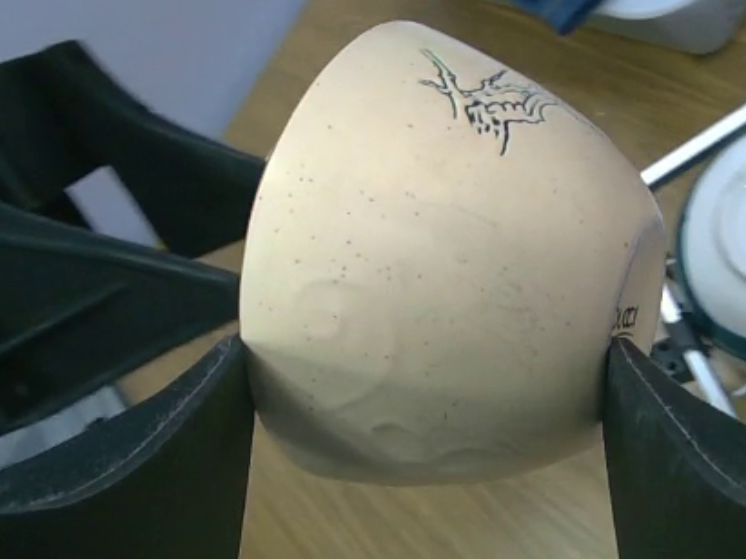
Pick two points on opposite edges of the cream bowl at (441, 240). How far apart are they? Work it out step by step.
Real span ≈ 9.1 cm
Edges: (339, 478), (546, 90)
Span in pixels = √((546 - 339)² + (478 - 90)²) = 440 px
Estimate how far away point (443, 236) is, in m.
0.128
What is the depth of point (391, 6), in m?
0.608
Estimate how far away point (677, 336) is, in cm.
30.4
